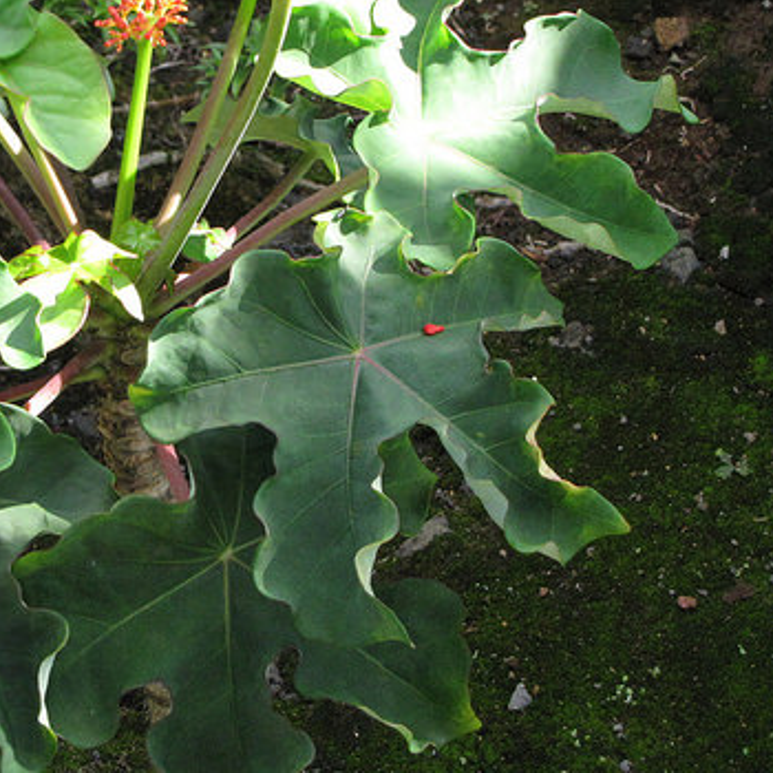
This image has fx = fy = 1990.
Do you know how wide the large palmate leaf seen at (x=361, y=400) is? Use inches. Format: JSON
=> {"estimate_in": 7.1}
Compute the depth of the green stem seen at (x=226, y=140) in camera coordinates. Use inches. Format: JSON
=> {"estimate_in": 31.2}
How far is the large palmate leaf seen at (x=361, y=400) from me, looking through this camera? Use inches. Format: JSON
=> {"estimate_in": 28.8}
